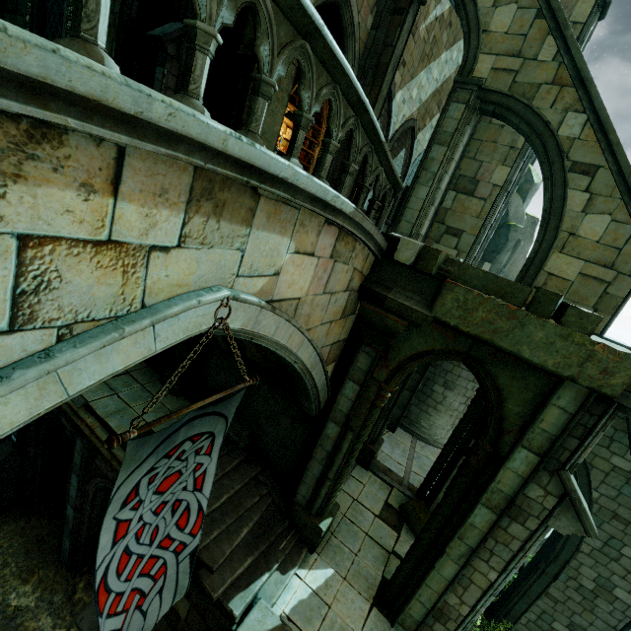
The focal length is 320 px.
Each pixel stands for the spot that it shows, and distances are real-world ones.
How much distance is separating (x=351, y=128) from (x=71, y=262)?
3.81 metres

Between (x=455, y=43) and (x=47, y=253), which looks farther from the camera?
(x=455, y=43)

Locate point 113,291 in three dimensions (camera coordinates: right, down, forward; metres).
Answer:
(-1.49, -0.18, 2.33)

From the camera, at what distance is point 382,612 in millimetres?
7625

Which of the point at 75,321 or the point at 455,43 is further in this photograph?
the point at 455,43

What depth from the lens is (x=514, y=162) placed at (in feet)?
39.0

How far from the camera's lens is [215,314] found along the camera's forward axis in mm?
3090

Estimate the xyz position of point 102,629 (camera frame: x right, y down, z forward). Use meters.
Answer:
(-2.62, 3.85, 3.87)

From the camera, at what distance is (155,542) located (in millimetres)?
4414

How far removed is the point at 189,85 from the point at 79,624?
1111 centimetres

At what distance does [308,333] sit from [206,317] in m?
2.27

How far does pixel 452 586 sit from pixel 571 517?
9.47ft

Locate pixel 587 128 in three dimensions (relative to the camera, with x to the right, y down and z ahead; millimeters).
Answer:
(6652, -4576, 7727)

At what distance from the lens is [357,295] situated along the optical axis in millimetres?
6840

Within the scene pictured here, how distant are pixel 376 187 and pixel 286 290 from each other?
9.45ft

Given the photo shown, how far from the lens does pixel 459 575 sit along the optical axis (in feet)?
21.2

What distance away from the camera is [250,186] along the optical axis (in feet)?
9.74

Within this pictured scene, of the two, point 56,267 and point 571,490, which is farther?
point 571,490

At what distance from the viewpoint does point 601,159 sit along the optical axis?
7.66m

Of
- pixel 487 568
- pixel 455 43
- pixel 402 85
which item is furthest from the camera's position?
pixel 455 43

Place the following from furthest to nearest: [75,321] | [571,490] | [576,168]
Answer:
[576,168] > [571,490] > [75,321]

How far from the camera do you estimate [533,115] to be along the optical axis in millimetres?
8234

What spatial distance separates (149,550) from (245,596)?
3.67 meters
